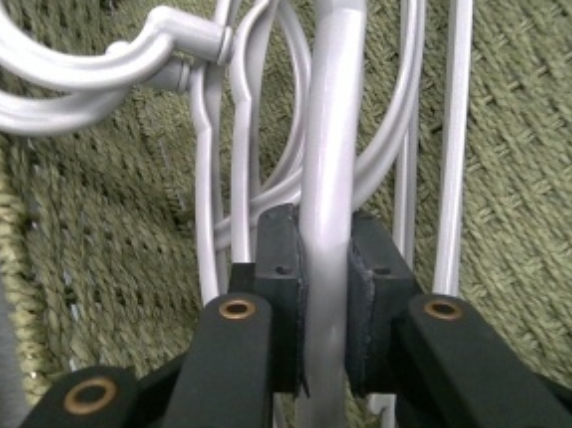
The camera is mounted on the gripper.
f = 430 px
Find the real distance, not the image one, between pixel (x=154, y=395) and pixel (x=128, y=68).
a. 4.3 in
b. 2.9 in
a. 4.3 in
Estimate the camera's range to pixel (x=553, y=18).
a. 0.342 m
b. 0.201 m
b. 0.201 m
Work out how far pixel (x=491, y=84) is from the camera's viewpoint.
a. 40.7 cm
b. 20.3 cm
b. 20.3 cm
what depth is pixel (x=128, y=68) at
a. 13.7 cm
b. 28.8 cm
a. 13.7 cm
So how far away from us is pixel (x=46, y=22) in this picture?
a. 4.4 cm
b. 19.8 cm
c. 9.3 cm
b. 19.8 cm
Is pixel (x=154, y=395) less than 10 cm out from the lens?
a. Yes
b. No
a. Yes
